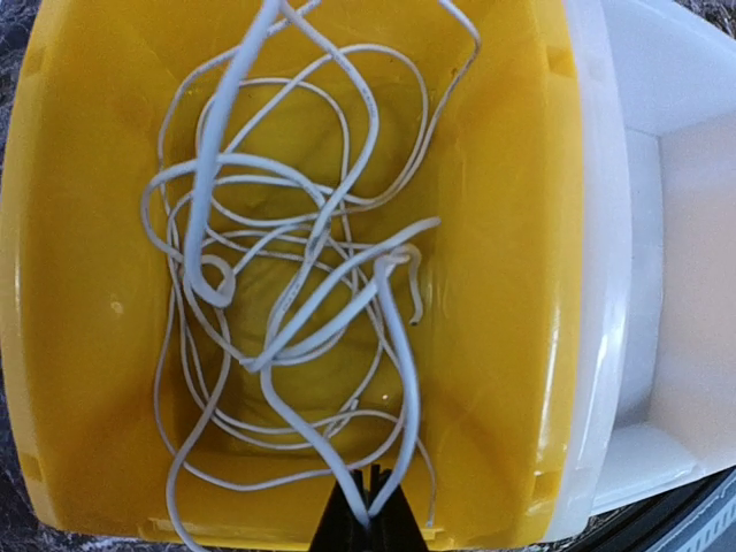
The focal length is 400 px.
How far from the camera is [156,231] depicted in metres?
0.117

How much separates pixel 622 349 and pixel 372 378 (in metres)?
0.091

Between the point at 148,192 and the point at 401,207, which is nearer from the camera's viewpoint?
the point at 148,192

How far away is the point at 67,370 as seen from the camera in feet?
0.233

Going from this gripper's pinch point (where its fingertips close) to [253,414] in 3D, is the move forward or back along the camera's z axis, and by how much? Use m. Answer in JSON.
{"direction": "forward", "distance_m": 0.046}

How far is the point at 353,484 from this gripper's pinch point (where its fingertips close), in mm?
12

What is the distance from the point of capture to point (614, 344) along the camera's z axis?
6.8 centimetres

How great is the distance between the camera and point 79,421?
0.074 metres

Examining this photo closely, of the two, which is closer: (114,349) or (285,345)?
(114,349)

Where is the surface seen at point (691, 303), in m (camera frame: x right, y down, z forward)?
(0.150, 0.012, 0.133)

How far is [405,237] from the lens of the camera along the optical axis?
132 mm

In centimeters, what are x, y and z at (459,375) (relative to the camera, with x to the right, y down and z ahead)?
(3.0, 2.9, 11.2)

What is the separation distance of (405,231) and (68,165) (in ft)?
0.336

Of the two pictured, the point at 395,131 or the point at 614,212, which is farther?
the point at 395,131

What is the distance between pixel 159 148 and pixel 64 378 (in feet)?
0.259

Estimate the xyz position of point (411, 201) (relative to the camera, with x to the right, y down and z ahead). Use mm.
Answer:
(19, -27, 139)

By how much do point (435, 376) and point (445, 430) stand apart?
0.020 metres

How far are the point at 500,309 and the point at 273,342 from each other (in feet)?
0.246

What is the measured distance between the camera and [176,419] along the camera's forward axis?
0.129m

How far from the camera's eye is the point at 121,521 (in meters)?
0.084

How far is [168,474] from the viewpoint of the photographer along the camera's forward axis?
0.114 meters

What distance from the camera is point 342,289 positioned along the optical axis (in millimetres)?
136

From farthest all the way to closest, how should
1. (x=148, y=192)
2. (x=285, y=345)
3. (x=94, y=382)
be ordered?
(x=285, y=345)
(x=148, y=192)
(x=94, y=382)

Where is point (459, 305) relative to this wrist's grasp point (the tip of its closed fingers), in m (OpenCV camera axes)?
(0.027, -0.046, 0.021)

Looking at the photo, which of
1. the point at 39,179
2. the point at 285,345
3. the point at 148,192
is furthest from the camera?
the point at 285,345

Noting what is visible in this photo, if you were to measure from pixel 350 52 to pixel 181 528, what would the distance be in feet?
0.518

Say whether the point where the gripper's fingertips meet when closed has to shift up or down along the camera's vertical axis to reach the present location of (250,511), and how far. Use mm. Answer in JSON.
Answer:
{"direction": "down", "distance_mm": 22}
